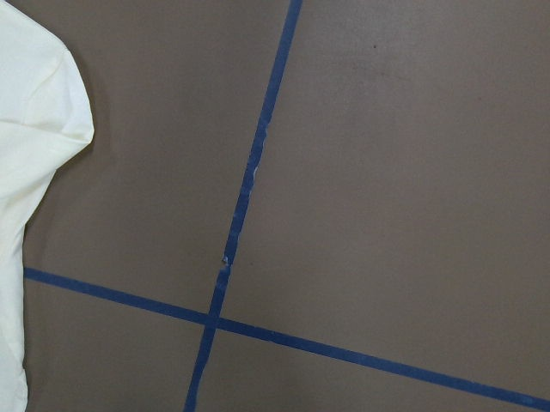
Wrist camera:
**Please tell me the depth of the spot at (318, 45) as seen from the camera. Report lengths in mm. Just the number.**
343

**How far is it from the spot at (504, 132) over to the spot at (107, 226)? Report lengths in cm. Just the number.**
35.2

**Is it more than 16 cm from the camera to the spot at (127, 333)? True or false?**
True

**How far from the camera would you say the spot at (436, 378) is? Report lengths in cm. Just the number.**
34.2

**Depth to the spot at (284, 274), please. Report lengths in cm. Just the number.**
34.4

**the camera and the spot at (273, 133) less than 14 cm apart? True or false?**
False

